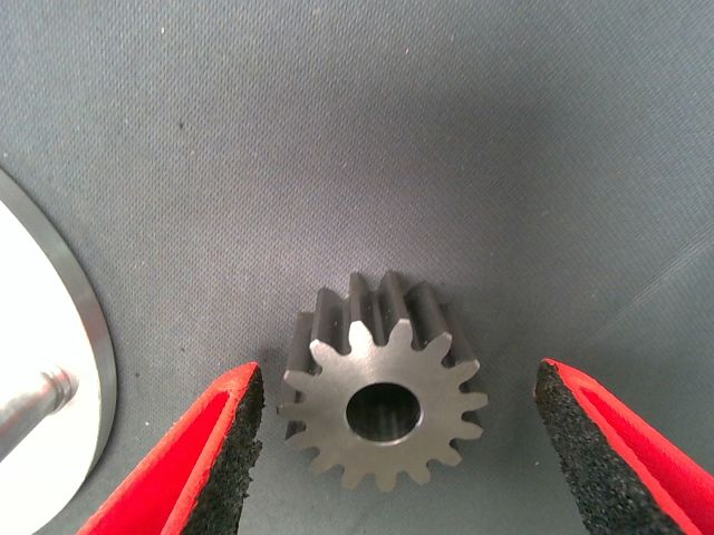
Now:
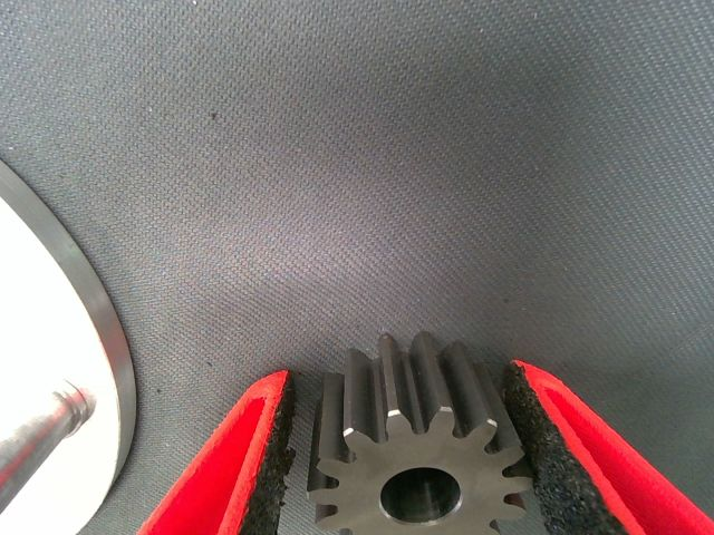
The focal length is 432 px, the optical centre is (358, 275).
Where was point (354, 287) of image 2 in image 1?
[309, 275]
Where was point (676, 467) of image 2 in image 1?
hidden
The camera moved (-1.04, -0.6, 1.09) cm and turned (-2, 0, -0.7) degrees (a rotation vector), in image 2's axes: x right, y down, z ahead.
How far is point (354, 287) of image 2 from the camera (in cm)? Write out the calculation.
Same point in image 1: (309, 275)
Lens distortion: small
Corrected for the turn = (309, 275) rotated by (2, 0, 0.7) degrees = (309, 259)
Disparity in x = 309 - 354 = -45 px
Pixels from centre = 309 - 358 = -49 px
Depth = (focal length · move right - pixels from centre · move ahead) / disparity = (432 · (-1.04) - (-49) · 1.09) / (-45) = (-449.28 - (-53.41)) / (-45) = -395.87 / (-45) = 8.8 cm
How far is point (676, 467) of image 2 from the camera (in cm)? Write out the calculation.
Same point in image 1: hidden, so can't triangulate
Estimated depth ≈ 11.1 cm
